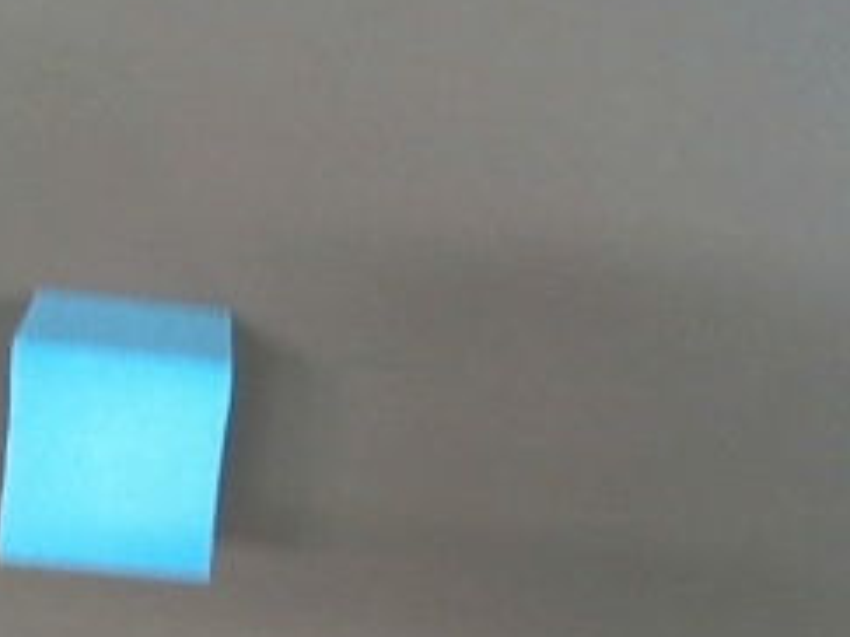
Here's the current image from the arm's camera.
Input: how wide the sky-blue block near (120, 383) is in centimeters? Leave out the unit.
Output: 5.7
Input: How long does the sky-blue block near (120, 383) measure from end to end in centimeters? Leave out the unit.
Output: 8.2
